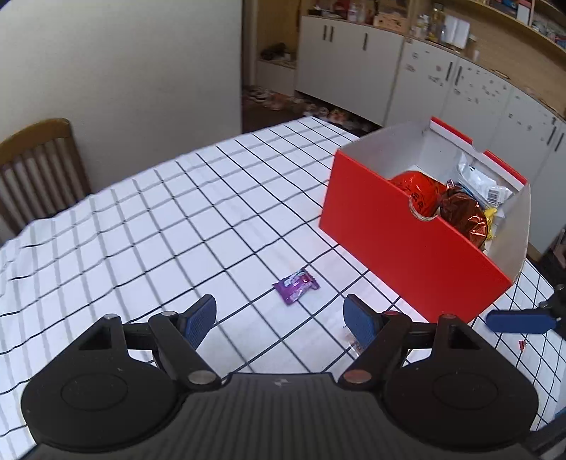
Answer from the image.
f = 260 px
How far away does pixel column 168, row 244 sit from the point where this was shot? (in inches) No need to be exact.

11 inches.

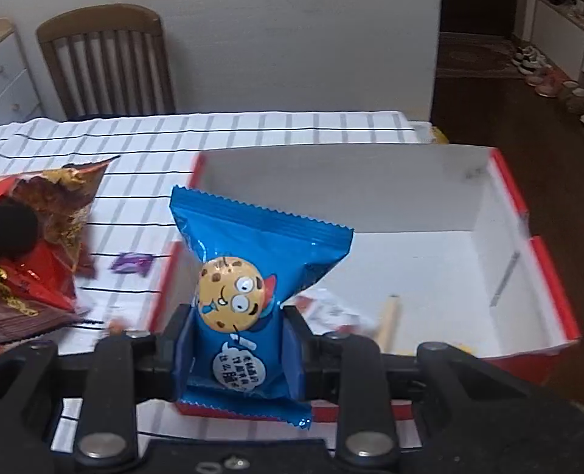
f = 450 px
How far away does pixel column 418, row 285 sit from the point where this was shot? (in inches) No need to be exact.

16 inches.

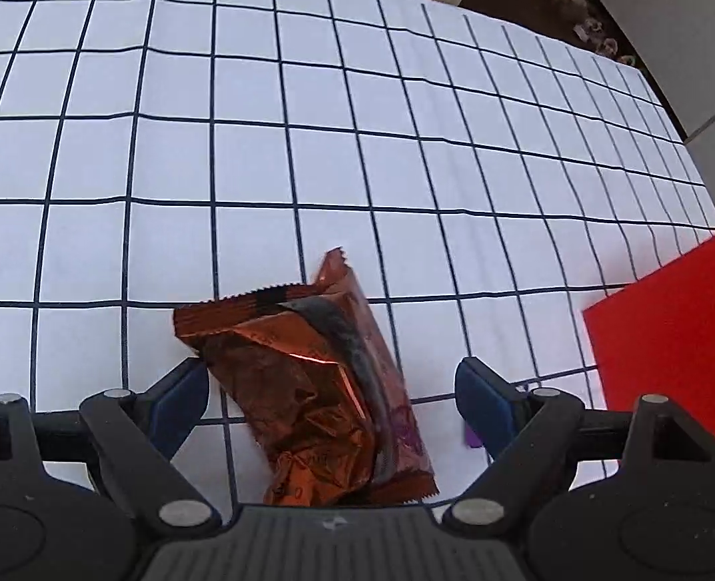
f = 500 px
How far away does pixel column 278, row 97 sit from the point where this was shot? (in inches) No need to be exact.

9 inches.

